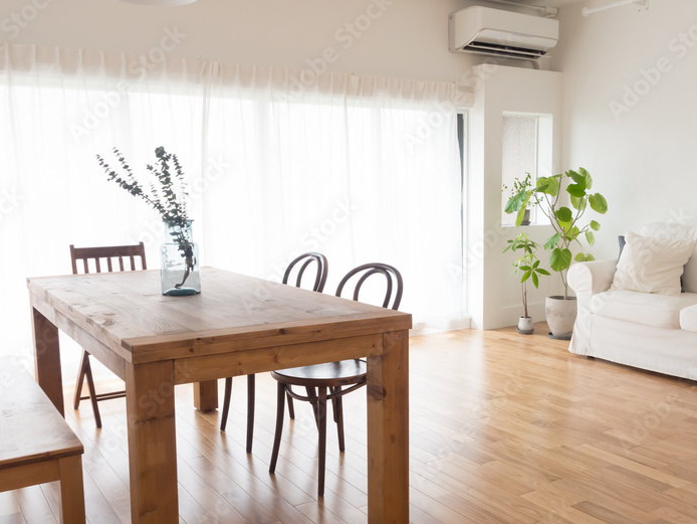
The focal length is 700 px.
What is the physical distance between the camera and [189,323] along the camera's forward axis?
7.06 feet

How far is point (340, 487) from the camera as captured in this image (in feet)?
9.02

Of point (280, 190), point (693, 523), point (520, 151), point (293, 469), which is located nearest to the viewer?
point (693, 523)

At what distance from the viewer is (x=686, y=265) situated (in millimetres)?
4696

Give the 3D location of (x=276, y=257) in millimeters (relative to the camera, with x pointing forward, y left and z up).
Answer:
(4966, 502, 25)

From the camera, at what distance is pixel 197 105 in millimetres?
4636

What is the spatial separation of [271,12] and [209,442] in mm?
3023

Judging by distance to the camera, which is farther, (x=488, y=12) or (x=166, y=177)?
(x=488, y=12)

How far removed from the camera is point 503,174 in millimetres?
6154

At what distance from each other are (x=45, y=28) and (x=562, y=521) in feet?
12.6

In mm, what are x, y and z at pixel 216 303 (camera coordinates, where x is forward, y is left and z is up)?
(2546, 474, -150)

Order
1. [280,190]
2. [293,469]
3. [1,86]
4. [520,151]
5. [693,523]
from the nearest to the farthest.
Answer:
[693,523] → [293,469] → [1,86] → [280,190] → [520,151]

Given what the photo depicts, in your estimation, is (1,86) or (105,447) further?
(1,86)

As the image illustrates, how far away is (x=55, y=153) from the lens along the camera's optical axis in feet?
13.9

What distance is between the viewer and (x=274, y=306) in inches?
96.4

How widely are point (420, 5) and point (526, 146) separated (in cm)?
159

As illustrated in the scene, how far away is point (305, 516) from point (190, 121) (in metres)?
2.92

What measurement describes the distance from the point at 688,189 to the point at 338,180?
8.67 ft

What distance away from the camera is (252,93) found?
189 inches

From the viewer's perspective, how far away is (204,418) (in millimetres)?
3706

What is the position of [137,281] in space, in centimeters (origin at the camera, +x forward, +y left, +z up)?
(327, 97, -9)

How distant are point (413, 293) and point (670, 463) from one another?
2992 millimetres
